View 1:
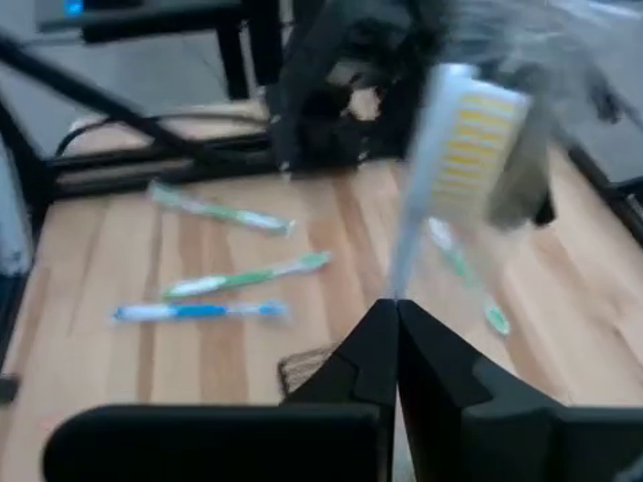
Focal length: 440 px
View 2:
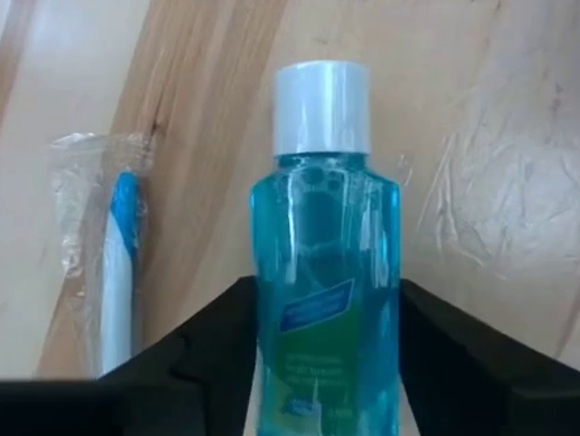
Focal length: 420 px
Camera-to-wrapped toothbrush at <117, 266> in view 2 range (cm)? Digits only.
10.8

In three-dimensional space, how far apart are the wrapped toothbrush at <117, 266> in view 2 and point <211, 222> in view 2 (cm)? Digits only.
2.6

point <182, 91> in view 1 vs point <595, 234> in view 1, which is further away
point <182, 91> in view 1

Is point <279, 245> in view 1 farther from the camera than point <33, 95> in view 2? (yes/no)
yes

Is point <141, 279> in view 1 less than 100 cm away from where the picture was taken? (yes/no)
yes

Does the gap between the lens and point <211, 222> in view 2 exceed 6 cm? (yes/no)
yes

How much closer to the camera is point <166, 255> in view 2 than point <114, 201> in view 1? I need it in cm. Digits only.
47.1

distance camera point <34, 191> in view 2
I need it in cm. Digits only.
12.1

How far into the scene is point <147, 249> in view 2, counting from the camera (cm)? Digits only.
11.5

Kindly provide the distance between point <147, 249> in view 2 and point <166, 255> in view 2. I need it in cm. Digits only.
0.5

